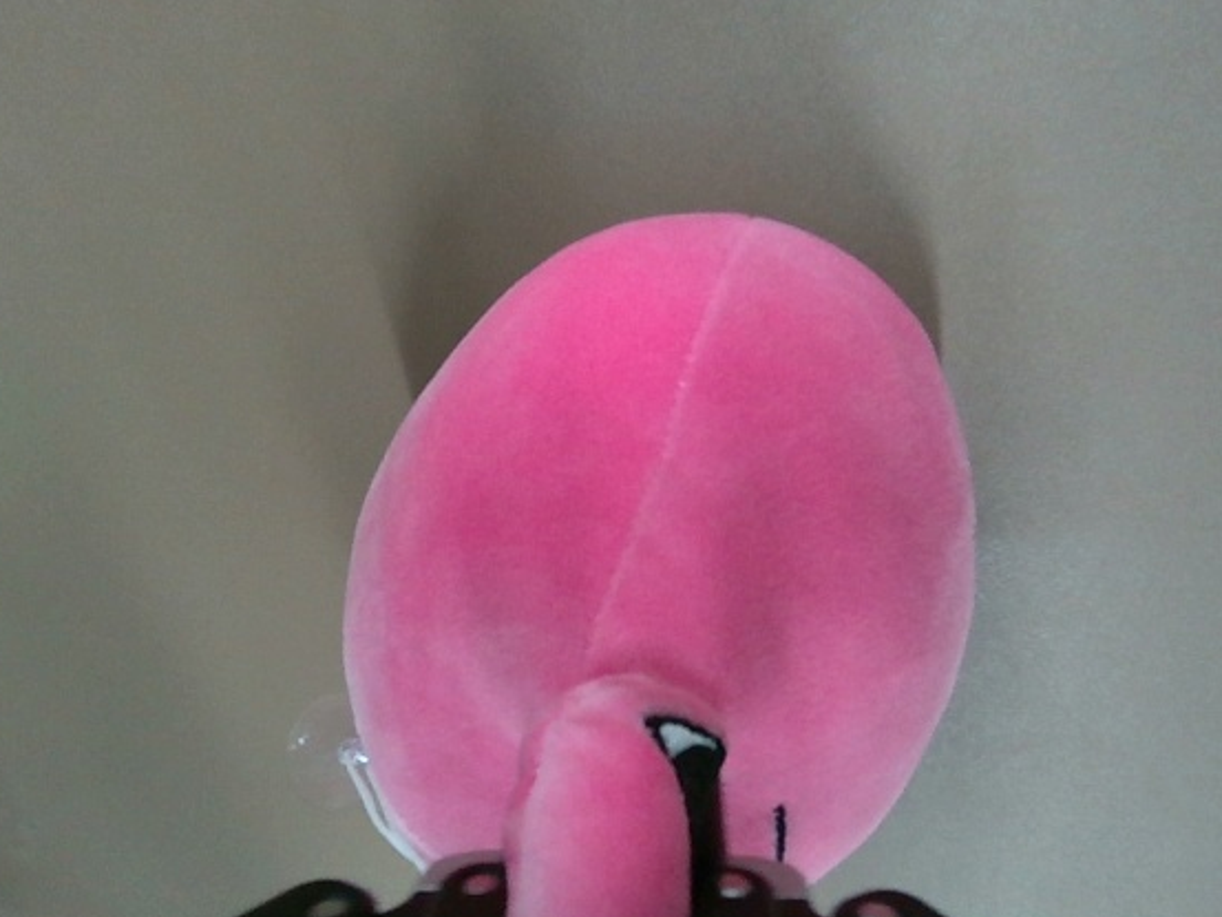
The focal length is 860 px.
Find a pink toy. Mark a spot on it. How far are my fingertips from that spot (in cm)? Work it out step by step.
Where the fingertips would meet: pixel (626, 859), depth ≈ 16.4 cm
Pink toy: pixel (677, 498), depth ≈ 15.0 cm
Ahead = object depth − fingertip depth = 15.0 − 16.4 = -1.4 cm
Right of the fingertips ≈ 1.0 cm
Down from the fingertips ≈ -6.9 cm
Distance = √(ahead² + right² + down²) = √((-1.4)² + 1.0² + (-6.9)²) = 7.1 cm
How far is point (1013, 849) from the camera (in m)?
0.31
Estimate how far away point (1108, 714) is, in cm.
27.0
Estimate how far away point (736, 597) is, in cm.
14.7
